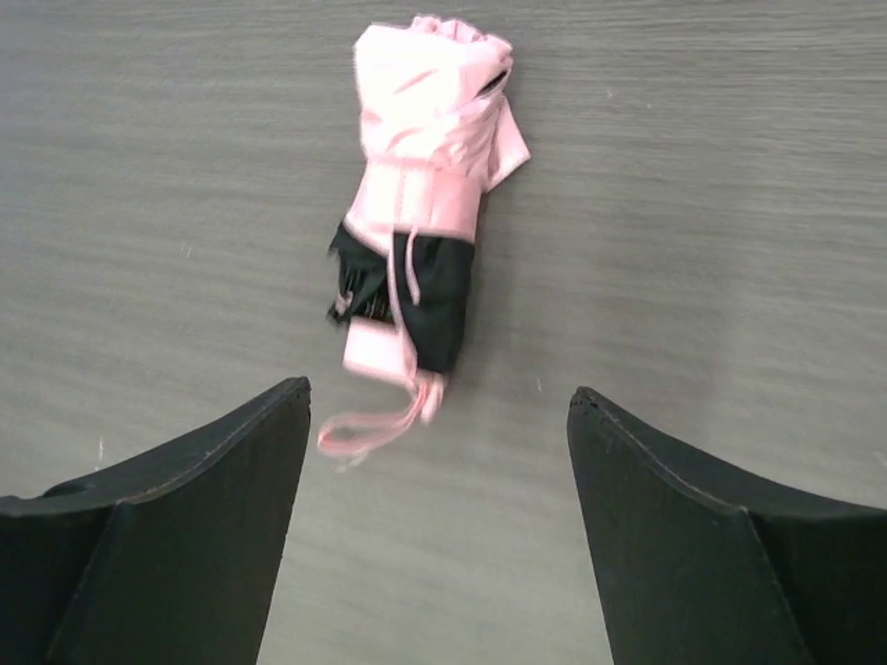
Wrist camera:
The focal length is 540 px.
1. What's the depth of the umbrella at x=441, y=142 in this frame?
~10 in
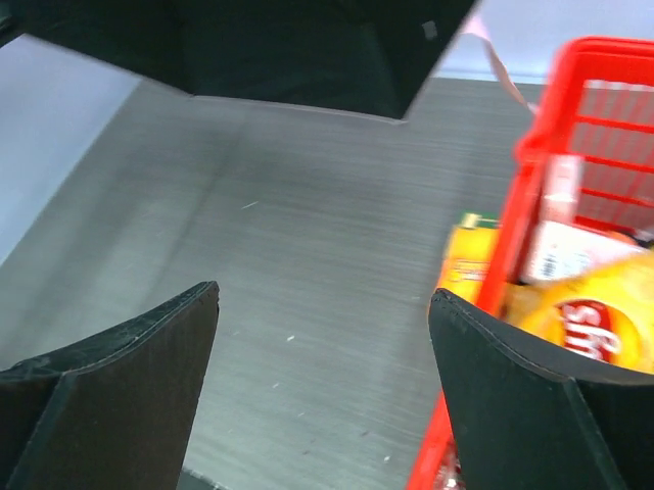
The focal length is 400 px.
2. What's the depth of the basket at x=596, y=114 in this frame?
~16 in
